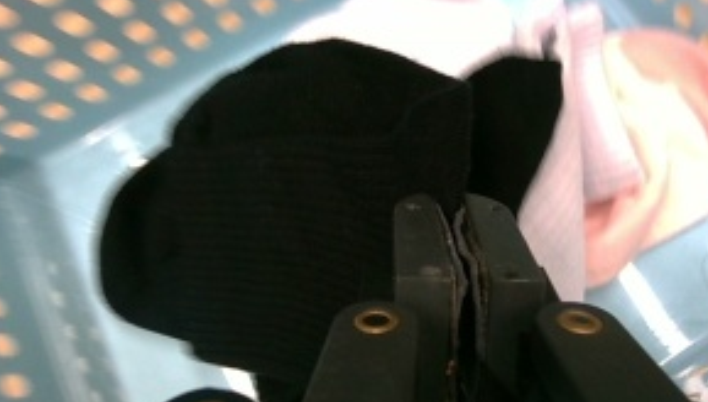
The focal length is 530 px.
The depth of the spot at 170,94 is 23.1 centimetres.
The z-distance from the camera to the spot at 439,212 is 10.7 centimetres.
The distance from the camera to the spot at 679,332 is 17.6 centimetres.
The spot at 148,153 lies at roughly 22.7 centimetres from the camera.
